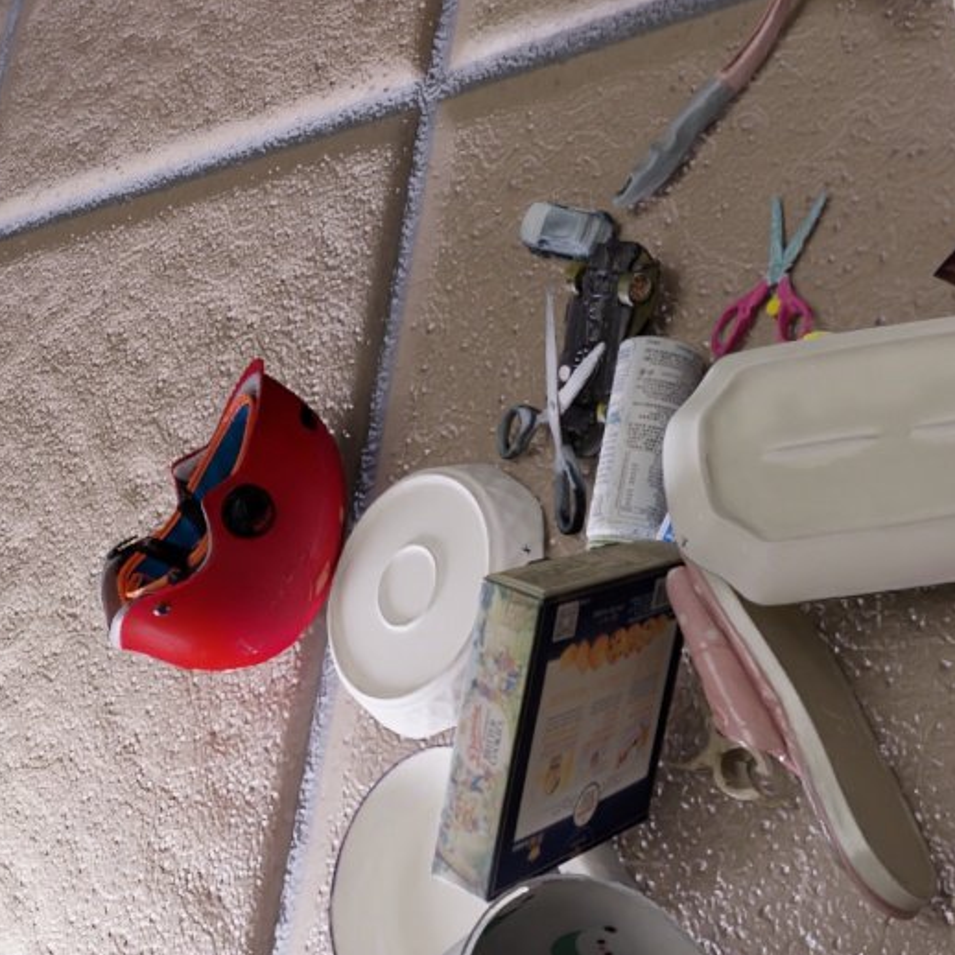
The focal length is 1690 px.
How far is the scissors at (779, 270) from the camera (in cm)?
113.7
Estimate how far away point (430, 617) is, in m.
1.209
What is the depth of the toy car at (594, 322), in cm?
119.2
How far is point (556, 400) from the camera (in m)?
1.170
